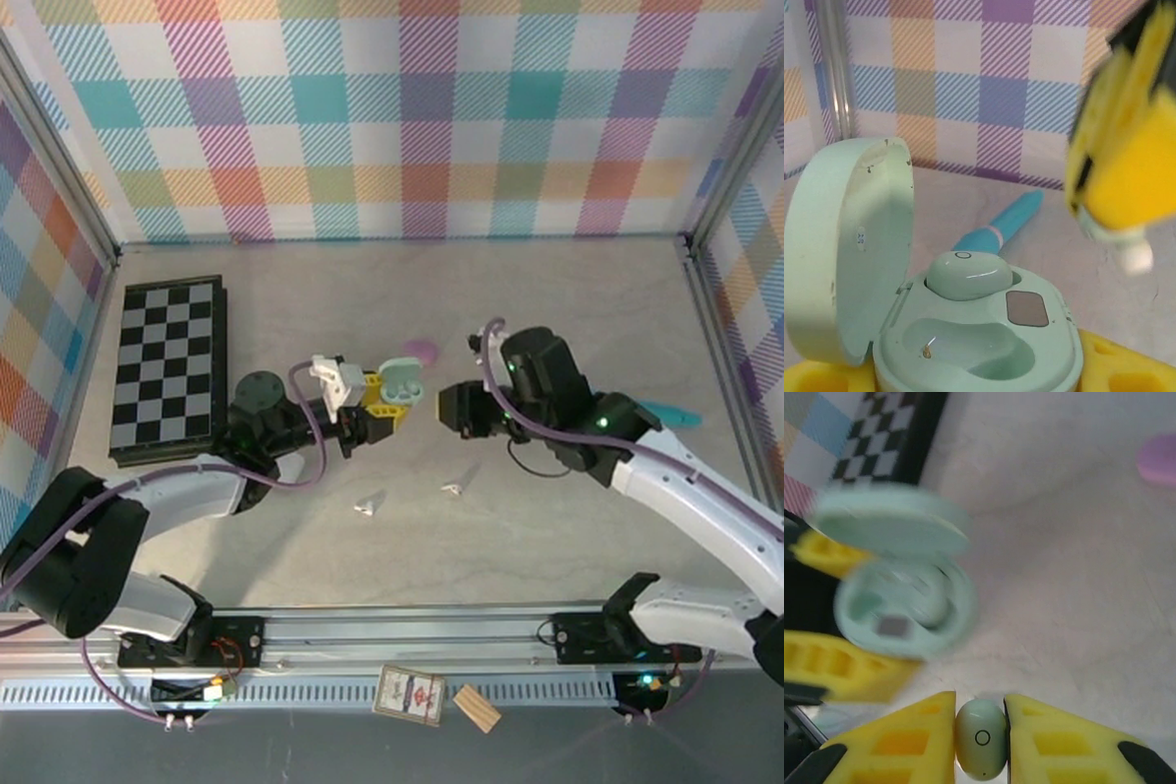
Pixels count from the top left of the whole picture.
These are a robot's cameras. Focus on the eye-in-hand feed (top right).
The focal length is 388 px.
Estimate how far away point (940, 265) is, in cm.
8.7
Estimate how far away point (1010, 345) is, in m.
0.07
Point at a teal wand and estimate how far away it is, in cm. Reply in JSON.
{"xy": [1002, 228], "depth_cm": 48.1}
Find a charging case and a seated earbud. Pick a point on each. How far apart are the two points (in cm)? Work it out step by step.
Charging case: at (982, 367), depth ≈ 6.7 cm
Seated earbud: at (967, 274), depth ≈ 8.5 cm
Offset across the image ≈ 1.4 cm
Depth offset = 8.5 - 6.7 = 1.8 cm
Distance = √(offset across the image² + depth offset²) = √(1.4² + 1.8²) = 2.3 cm
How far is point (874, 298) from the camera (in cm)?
7.8
